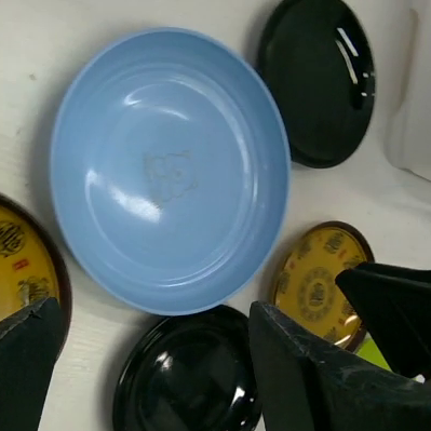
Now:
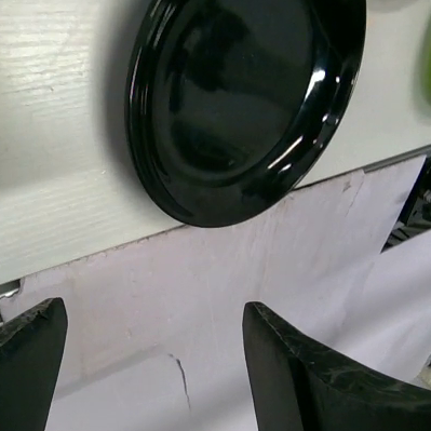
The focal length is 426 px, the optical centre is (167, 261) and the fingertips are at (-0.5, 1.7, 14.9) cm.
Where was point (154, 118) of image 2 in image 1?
[133, 395]
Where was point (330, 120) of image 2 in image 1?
[246, 426]
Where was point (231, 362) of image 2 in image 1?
out of view
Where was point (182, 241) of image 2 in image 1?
out of view
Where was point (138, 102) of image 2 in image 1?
[125, 384]
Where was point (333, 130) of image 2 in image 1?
out of view
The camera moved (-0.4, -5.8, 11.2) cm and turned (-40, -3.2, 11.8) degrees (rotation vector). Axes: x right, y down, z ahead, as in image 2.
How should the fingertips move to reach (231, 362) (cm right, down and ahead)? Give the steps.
Same point in image 1: out of view, so can't triangulate
Depth ~ 39.9 cm
Right of the camera = (x - centre x) * depth / focal length = (231 - 167) * 39.9 / 426 = 6.0 cm
Down from the camera = (y - centre y) * depth / focal length = (362 - 261) * 39.9 / 426 = 9.5 cm
Offset = (right, down, depth) - fingertips = (6.0, 9.5, 39.9) - (-0.5, 1.7, 14.9) = (6.5, 7.8, 25.0) cm
Between the fingers? no
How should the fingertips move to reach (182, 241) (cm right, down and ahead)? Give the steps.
Same point in image 1: out of view, so can't triangulate
Depth ~ 26.7 cm
Right of the camera = (x - centre x) * depth / focal length = (182 - 167) * 26.7 / 426 = 0.9 cm
Down from the camera = (y - centre y) * depth / focal length = (241 - 261) * 26.7 / 426 = -1.3 cm
Offset = (right, down, depth) - fingertips = (0.9, -1.3, 26.7) - (-0.5, 1.7, 14.9) = (1.4, -3.0, 11.8) cm
Between the fingers? no
